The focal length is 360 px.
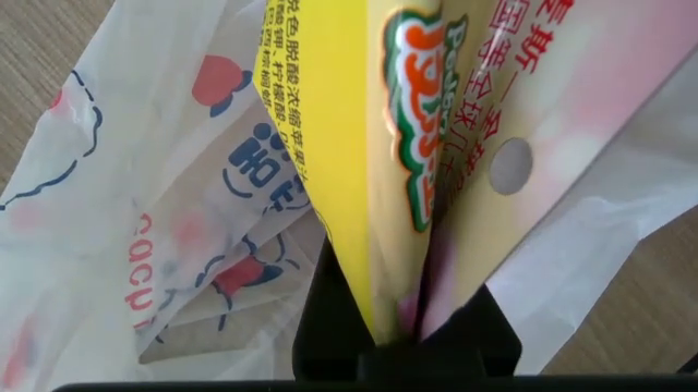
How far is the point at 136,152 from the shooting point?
157mm

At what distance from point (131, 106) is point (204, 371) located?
0.14 meters

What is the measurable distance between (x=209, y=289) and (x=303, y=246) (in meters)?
0.06

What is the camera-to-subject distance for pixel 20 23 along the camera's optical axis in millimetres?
187

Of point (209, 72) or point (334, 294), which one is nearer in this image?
point (334, 294)

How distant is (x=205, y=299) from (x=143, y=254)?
45 millimetres

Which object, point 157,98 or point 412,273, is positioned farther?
point 157,98

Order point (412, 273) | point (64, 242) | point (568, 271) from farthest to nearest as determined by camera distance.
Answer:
point (568, 271), point (64, 242), point (412, 273)

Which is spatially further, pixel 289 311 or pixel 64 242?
pixel 289 311

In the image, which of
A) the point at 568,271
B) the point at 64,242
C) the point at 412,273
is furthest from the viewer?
the point at 568,271

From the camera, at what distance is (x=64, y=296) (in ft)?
0.46

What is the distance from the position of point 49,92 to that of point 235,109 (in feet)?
0.34

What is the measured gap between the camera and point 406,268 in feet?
0.21

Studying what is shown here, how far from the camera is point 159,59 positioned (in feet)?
0.50

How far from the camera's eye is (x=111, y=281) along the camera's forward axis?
0.16 metres

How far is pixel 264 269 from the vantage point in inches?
7.80

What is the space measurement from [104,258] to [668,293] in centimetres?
29.2

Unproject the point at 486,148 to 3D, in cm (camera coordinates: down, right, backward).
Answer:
(-0.8, 2.5, -6.2)

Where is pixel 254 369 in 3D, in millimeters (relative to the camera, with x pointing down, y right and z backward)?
(99, -52, -199)

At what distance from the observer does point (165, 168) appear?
0.544 ft

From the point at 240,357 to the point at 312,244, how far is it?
0.250ft

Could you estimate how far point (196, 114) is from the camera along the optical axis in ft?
0.55

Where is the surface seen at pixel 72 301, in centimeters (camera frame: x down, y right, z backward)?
(4.3, -11.1, -14.2)
